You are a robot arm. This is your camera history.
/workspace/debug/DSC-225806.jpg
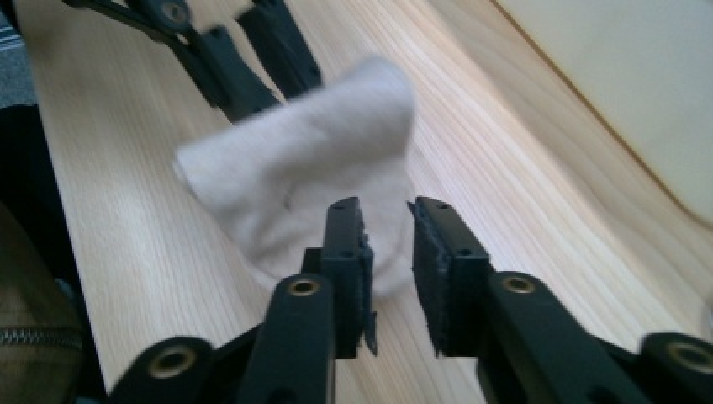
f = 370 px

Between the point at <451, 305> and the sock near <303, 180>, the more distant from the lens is the sock near <303, 180>.
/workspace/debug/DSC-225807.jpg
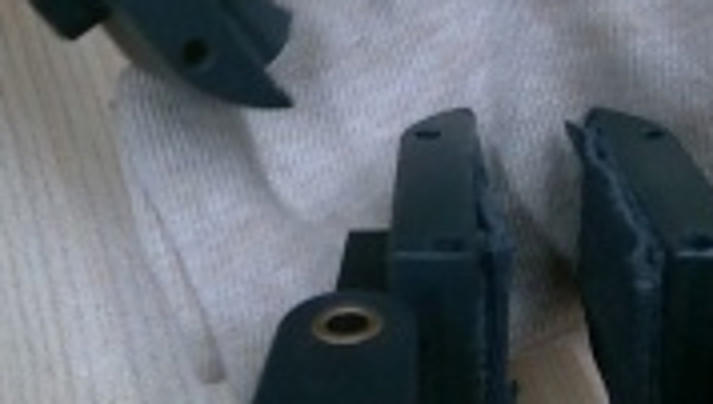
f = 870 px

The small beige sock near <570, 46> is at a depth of 4 in.
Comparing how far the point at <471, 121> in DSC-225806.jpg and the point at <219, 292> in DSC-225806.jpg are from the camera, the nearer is the point at <219, 292> in DSC-225806.jpg.
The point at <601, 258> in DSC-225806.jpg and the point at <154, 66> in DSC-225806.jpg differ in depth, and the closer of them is the point at <601, 258> in DSC-225806.jpg.
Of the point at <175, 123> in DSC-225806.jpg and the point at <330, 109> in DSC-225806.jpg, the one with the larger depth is the point at <175, 123> in DSC-225806.jpg.
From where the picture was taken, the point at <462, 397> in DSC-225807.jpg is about 3 in away.
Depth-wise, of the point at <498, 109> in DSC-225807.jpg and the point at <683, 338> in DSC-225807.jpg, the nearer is the point at <683, 338> in DSC-225807.jpg.
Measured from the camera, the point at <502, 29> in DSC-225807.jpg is 4 in away.
